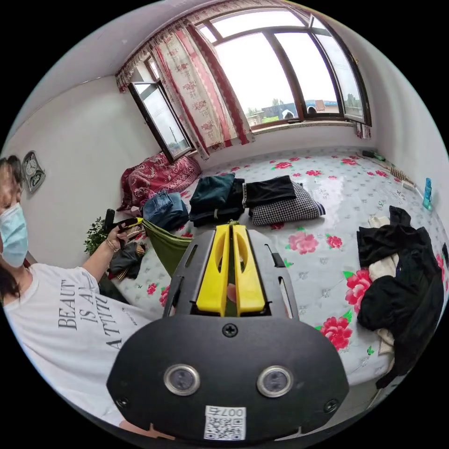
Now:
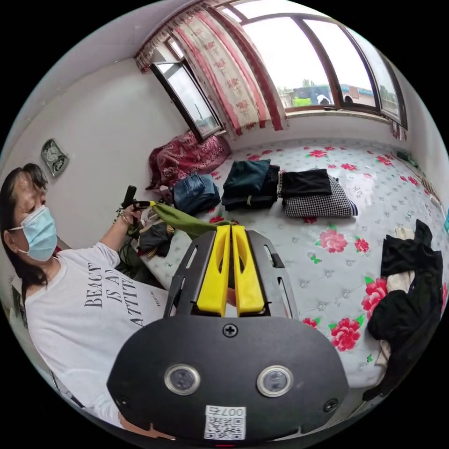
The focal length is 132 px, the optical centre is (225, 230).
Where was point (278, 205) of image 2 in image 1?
[246, 216]
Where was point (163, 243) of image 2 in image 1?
[133, 264]
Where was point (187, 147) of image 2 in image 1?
[158, 167]
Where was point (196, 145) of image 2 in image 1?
[167, 165]
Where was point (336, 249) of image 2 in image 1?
[307, 250]
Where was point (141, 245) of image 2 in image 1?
[112, 267]
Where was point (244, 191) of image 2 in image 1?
[210, 205]
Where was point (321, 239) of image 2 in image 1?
[290, 243]
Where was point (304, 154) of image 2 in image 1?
[270, 167]
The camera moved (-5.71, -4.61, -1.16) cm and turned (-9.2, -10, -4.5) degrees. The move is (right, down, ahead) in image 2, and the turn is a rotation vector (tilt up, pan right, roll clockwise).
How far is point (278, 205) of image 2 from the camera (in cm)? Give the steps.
Match in image 1: (246, 216)
Lens distortion: small
Without the rotation = (246, 216) rotated by (9.2, 10, 4.5) degrees = (274, 196)
Disparity in y = 196 − 205 = -9 px, too small to triangulate
Depth ≈ 82.2 cm
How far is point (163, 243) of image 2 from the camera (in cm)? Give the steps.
Match in image 1: (133, 264)
Lens distortion: too large to triangulate
Depth ≈ 104.7 cm
